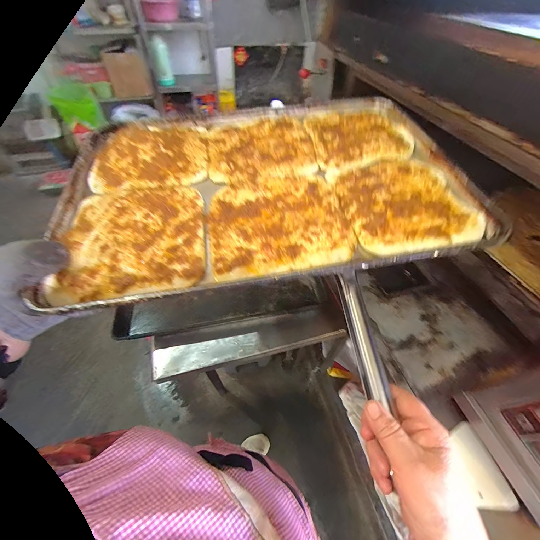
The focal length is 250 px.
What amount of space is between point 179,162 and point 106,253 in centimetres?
21.0

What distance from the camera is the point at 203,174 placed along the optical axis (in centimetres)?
43.0

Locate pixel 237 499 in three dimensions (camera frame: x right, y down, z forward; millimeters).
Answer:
(-31, 226, 244)

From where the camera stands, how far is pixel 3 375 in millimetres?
315

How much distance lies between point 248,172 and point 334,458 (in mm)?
1308

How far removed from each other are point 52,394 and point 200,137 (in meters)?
1.499

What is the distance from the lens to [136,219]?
14.03 inches

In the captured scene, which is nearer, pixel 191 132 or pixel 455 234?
pixel 455 234

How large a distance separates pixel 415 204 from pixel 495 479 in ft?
2.081

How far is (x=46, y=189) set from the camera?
6.675 ft

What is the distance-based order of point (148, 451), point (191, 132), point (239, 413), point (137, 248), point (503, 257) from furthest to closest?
point (239, 413), point (503, 257), point (191, 132), point (137, 248), point (148, 451)

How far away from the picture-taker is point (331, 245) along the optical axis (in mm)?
323

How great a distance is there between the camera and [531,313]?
52.2 cm

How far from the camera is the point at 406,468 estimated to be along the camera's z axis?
201 mm

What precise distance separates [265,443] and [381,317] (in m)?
0.928

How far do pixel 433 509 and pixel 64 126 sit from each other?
8.479 feet

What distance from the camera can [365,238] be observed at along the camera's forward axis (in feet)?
1.106

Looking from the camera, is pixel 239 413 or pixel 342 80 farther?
pixel 239 413

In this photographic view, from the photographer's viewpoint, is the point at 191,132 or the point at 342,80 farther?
the point at 342,80

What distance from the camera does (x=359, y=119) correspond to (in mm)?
515

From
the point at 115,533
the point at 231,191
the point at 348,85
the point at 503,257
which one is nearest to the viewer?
the point at 115,533

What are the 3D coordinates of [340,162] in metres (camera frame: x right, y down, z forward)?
(0.124, -0.189, 0.438)

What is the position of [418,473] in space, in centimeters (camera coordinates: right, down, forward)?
(11.6, 16.0, 19.5)
